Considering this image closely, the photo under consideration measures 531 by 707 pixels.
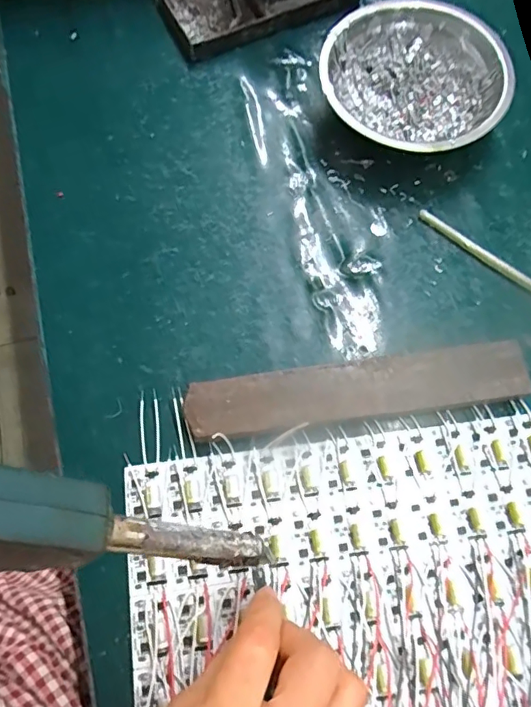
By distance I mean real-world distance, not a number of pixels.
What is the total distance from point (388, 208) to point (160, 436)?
0.702 feet

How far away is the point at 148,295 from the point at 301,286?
0.327 ft

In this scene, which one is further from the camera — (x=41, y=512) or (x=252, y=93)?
(x=252, y=93)

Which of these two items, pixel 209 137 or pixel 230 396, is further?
pixel 209 137

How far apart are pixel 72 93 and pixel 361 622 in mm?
411

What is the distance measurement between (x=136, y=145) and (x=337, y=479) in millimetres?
268

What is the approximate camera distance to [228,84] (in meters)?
0.384

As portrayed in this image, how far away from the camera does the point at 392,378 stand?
30.0 cm

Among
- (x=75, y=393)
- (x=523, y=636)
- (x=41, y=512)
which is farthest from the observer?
(x=75, y=393)

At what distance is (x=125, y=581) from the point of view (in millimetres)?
282

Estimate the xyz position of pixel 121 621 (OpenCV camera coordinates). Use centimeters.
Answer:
(-7.8, 14.5, 27.6)

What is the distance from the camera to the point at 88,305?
32.8 centimetres

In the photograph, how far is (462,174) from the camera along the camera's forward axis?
1.188 feet

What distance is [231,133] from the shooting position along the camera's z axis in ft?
1.211

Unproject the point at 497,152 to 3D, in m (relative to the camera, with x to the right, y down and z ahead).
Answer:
(0.166, -0.144, 0.366)

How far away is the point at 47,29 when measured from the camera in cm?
40.1

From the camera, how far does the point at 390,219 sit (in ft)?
1.142

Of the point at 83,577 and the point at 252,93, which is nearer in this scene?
the point at 83,577

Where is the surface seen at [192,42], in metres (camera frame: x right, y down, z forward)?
(-0.054, -0.231, 0.382)

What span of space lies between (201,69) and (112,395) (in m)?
0.250

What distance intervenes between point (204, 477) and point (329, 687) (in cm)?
12.5

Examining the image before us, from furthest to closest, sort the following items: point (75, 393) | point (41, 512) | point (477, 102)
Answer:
point (477, 102), point (75, 393), point (41, 512)

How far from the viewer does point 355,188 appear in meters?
0.356
